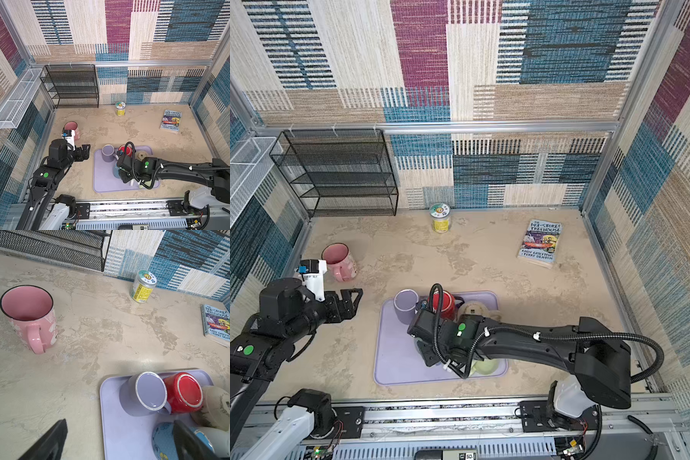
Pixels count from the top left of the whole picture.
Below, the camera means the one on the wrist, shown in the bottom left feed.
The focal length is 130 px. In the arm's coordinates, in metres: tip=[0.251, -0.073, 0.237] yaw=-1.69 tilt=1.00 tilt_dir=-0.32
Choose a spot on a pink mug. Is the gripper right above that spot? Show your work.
Pink mug: pixel (28, 313)
Where the gripper would land: (88, 417)
Error right in the image: about -0.164 m
Error up in the image: about 0.202 m
Image right, in the arm's axes = (cos(yaw), sin(yaw)) = (cos(-1.69), sin(-1.69)) = (-0.119, -0.993)
Image up, in the arm's axes = (-sin(yaw), cos(yaw)) = (0.993, -0.119)
Move = error right * image right + error up * image up = -0.164 * (-0.119, -0.993) + 0.202 * (0.993, -0.119) = (0.220, 0.139) m
New position = tip + move = (0.251, -0.073) + (0.220, 0.139) = (0.471, 0.066) m
Distance to move = sqrt(0.220^2 + 0.139^2) = 0.260 m
Lined up (within 0.02 m)? 0.260 >= 0.02, so no
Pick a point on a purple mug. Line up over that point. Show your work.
Purple mug: pixel (150, 389)
Where the gripper would land: (88, 417)
Error right in the image: about 0.114 m
Error up in the image: about 0.046 m
Image right, in the arm's axes = (cos(yaw), sin(yaw)) = (cos(-1.69), sin(-1.69)) = (-0.119, -0.993)
Image up, in the arm's axes = (-sin(yaw), cos(yaw)) = (0.993, -0.119)
Move = error right * image right + error up * image up = 0.114 * (-0.119, -0.993) + 0.046 * (0.993, -0.119) = (0.032, -0.119) m
New position = tip + move = (0.251, -0.073) + (0.032, -0.119) = (0.283, -0.192) m
Distance to move = sqrt(0.032^2 + (-0.119)^2) = 0.123 m
Lined up before moving (within 0.02 m)? 0.123 >= 0.02, so no
